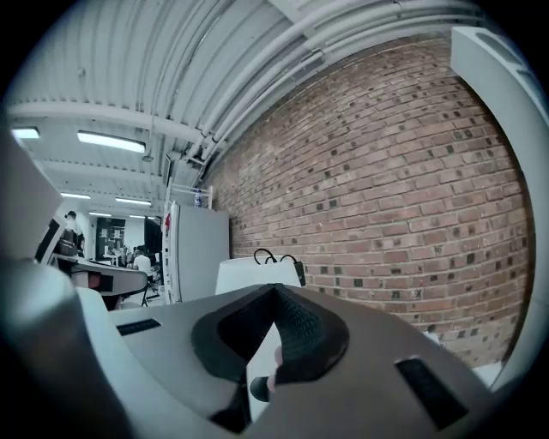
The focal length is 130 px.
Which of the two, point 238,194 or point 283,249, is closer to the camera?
point 283,249

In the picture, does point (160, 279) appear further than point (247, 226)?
Yes

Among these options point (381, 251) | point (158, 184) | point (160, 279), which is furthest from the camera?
point (158, 184)

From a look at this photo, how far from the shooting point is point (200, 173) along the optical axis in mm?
2115

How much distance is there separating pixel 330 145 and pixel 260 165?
2.066ft

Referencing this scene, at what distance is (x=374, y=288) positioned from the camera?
459 mm

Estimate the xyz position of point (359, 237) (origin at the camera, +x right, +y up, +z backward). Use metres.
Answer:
(0.394, -0.091, -0.539)

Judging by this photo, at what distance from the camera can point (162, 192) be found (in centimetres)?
283.8

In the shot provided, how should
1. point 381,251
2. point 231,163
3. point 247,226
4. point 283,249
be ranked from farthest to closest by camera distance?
point 231,163, point 247,226, point 283,249, point 381,251

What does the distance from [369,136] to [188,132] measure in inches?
82.91

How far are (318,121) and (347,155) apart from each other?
1.152 ft

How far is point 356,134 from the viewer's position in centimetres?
55.8

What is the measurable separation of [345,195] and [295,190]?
31.6 centimetres

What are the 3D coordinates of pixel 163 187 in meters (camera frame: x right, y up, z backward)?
(-2.833, 0.791, -2.638)

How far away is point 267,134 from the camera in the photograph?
1077mm

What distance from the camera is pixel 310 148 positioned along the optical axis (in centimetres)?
75.5

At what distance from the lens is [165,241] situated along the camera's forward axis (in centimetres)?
118.9

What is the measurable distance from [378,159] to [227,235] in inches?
51.40

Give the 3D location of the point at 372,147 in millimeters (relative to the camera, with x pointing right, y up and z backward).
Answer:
(482, 354, -505)

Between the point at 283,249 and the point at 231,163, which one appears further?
the point at 231,163

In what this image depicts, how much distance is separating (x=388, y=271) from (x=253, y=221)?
0.96 meters

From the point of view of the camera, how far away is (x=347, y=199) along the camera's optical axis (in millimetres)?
593

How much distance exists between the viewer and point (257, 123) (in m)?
1.21
